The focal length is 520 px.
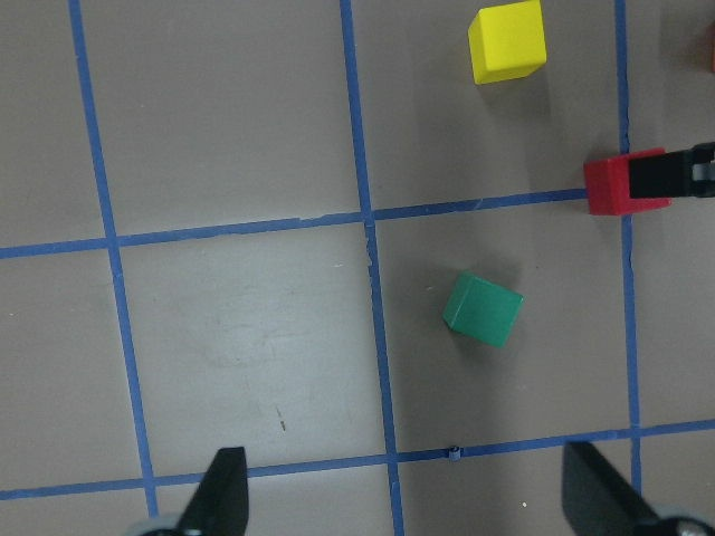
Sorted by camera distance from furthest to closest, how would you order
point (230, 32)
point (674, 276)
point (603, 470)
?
point (674, 276) > point (230, 32) > point (603, 470)

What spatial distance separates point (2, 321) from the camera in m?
0.489

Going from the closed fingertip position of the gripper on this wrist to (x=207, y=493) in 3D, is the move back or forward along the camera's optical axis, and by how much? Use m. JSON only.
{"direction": "back", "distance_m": 0.040}

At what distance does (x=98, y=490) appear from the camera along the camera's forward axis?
511 millimetres

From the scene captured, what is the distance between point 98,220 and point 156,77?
0.462 feet

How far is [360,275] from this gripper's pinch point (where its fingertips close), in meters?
0.333

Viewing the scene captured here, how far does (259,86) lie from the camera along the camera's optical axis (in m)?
0.466

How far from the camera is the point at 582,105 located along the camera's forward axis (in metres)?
0.472

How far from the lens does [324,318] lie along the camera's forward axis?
493 millimetres

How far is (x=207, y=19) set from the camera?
459 mm

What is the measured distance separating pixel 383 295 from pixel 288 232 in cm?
10.7

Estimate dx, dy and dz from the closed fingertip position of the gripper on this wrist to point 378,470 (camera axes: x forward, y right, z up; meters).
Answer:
(0.351, 0.005, -0.141)

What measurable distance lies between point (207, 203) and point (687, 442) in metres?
0.523

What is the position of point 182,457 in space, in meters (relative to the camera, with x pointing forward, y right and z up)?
(0.508, -0.174, -0.184)

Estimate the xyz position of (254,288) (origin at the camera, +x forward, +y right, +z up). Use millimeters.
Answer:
(489, -100, -18)

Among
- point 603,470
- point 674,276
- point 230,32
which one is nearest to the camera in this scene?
point 603,470

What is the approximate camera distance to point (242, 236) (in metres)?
0.482

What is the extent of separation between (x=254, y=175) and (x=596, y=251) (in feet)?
1.074

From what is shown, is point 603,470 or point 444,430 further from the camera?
point 444,430

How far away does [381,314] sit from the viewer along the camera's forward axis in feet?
1.618

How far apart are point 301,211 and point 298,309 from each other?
9.3 cm

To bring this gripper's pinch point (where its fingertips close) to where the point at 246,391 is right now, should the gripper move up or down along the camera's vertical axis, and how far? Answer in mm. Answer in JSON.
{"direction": "down", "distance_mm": 60}

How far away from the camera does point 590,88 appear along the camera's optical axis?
471 millimetres

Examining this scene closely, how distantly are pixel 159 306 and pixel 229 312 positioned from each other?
6.6 cm

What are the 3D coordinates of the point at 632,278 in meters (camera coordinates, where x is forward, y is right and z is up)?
(0.492, 0.259, -0.008)

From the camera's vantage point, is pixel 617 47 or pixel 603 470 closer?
pixel 603 470

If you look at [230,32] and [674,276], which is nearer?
[230,32]
